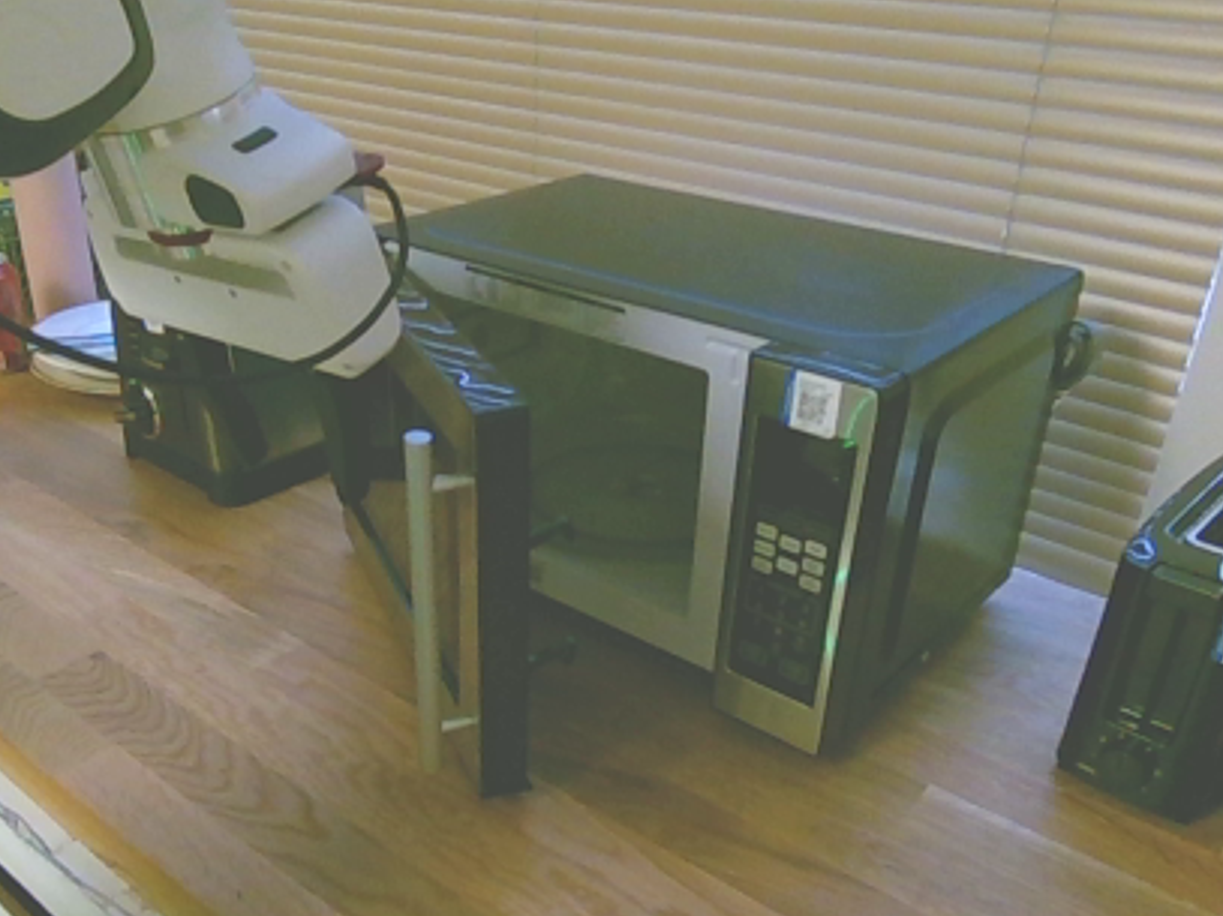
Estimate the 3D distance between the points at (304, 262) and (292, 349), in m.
0.066
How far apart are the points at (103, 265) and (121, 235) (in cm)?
3.3
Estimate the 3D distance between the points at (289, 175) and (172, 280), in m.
0.128
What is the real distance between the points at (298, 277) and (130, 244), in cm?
14.6
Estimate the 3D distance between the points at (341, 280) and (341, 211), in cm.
3.2
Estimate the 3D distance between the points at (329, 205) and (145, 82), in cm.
9.1
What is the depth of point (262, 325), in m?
0.582
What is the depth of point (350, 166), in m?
0.533
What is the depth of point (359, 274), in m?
0.540
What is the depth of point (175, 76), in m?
0.507
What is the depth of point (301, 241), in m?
0.521
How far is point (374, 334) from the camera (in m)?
0.554
